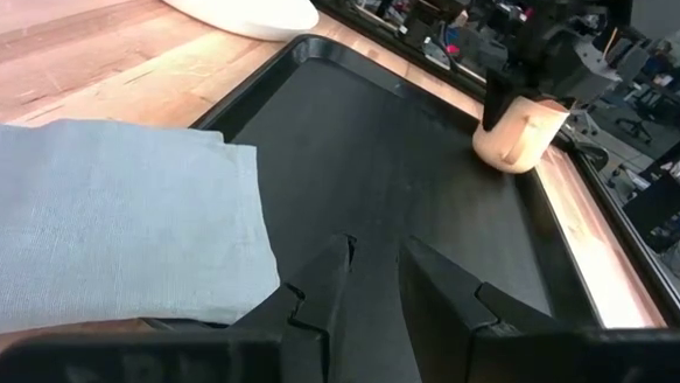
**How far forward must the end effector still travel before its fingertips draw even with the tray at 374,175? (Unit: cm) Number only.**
23.7

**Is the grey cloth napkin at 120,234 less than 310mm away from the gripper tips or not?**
yes

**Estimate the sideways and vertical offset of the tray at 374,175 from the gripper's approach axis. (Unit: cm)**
right 1.6 and down 5.2

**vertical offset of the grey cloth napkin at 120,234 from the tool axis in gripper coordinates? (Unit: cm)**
down 2.7

